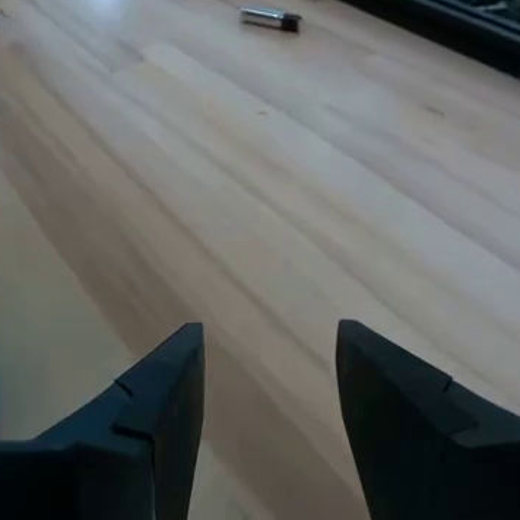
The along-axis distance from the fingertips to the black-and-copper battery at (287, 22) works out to 0.265 m.
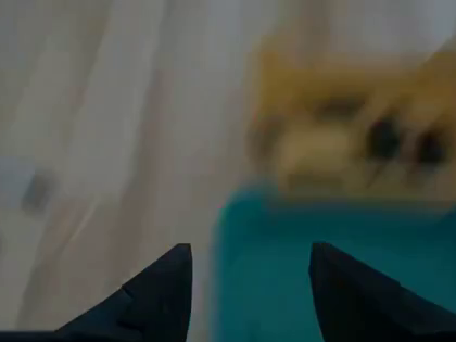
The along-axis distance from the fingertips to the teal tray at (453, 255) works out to 0.082 m.
